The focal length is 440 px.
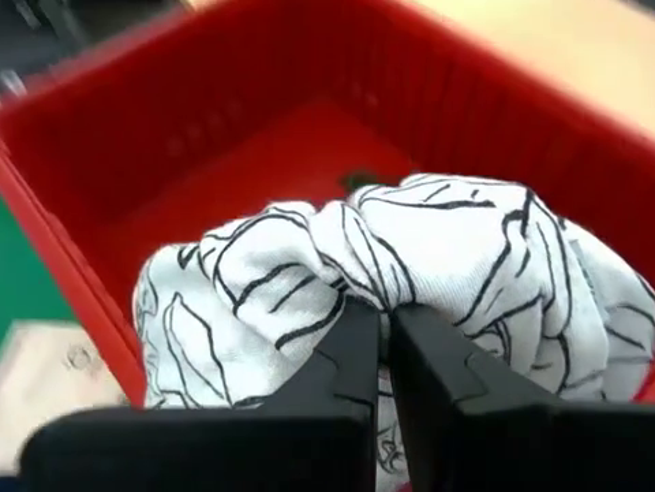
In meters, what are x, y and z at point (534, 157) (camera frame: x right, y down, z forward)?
(0.211, -0.090, 0.447)

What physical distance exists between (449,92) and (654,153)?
0.681ft

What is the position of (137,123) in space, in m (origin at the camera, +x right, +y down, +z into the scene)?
(-0.216, -0.139, 0.503)

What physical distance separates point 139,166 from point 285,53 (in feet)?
0.78

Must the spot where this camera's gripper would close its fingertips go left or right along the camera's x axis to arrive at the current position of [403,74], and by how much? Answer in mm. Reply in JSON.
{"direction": "right", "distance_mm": 79}

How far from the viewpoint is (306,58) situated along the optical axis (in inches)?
23.94

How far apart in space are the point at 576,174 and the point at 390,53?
24.9 cm

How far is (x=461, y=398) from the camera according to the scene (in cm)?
6.0

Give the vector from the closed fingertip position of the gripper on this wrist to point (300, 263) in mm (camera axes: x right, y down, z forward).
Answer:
(-18, -14, 0)

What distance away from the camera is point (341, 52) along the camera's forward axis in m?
0.59

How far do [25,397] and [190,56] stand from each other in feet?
1.33

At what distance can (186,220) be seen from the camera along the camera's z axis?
0.56 m

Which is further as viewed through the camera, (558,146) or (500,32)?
(500,32)

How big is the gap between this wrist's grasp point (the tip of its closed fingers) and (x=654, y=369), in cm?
26.4

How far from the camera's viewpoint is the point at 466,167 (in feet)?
1.74

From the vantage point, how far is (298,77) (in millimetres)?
624

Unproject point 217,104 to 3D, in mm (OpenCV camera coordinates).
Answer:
(-139, -179, 560)

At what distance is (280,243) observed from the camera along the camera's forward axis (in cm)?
11.1

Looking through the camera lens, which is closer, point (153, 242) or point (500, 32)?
point (153, 242)

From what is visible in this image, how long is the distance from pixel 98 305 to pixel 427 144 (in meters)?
0.42

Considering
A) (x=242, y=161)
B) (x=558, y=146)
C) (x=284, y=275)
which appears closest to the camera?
(x=284, y=275)

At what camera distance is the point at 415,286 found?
0.10 m

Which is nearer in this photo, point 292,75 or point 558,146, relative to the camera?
point 558,146

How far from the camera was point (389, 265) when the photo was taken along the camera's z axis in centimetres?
10.0

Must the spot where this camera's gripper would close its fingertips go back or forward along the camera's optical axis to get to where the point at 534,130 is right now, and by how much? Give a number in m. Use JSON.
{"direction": "forward", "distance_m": 0.321}

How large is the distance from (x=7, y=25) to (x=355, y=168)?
205.3cm

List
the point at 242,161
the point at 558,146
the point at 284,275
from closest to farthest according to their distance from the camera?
the point at 284,275, the point at 558,146, the point at 242,161
